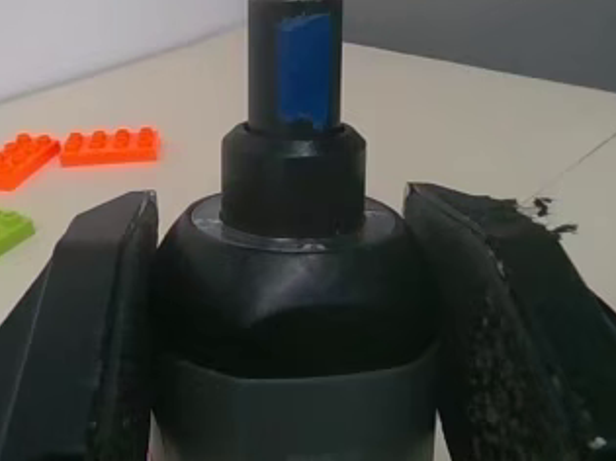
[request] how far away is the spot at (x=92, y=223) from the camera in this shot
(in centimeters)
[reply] roughly 8.5 centimeters
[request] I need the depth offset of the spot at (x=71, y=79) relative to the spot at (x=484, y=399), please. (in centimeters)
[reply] roughly 59.9 centimeters
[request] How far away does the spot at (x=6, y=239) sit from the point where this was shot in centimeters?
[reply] roughly 39.9 centimeters
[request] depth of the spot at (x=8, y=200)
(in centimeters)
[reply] roughly 45.9 centimeters
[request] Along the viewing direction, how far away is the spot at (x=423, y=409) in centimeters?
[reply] roughly 8.8 centimeters
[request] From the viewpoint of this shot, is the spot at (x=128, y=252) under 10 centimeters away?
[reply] yes
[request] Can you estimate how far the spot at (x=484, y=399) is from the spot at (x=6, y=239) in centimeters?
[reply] roughly 36.6 centimeters
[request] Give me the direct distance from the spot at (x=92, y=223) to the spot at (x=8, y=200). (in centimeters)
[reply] roughly 40.7 centimeters
